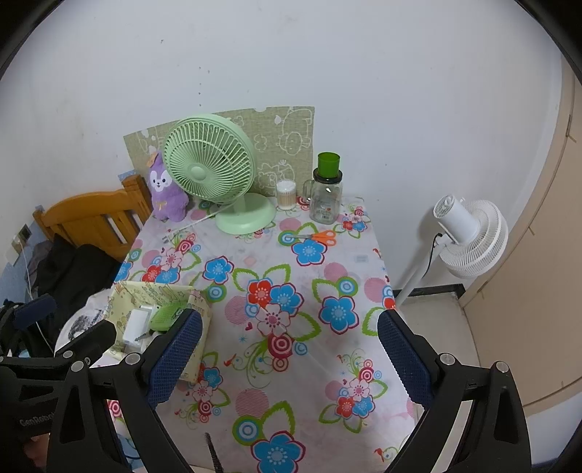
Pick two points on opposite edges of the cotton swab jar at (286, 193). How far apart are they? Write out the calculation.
Actual size ≈ 8.7 cm
Endpoints: (286, 179), (286, 209)
Size in pixels = 209 - 179 = 30 px
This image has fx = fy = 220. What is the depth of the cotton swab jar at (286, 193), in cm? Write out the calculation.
Distance from the camera = focal length × actual size / size in pixels = 220 × 8.7 / 30 = 63.8 cm
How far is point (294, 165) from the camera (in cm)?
62.9
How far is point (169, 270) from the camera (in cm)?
50.9
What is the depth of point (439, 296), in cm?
120.8
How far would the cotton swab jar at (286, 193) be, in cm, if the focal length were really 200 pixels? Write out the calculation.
Distance from the camera = focal length × actual size / size in pixels = 200 × 8.7 / 30 = 58.0 cm
